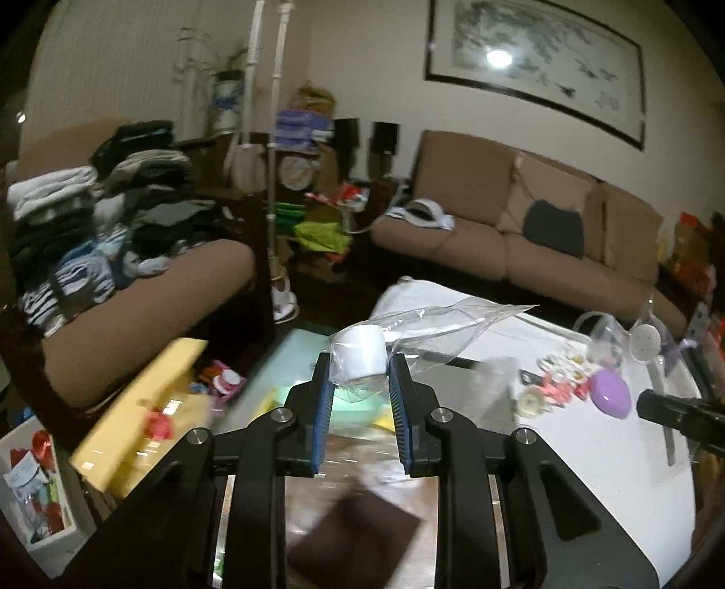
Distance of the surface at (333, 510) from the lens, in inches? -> 6.5 inches
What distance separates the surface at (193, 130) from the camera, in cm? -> 98.8 centimetres
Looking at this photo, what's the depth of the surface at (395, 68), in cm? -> 144.9 centimetres
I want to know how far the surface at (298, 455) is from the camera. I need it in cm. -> 6.7 centimetres
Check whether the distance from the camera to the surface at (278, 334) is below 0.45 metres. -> No
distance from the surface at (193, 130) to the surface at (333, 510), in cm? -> 146.2 centimetres
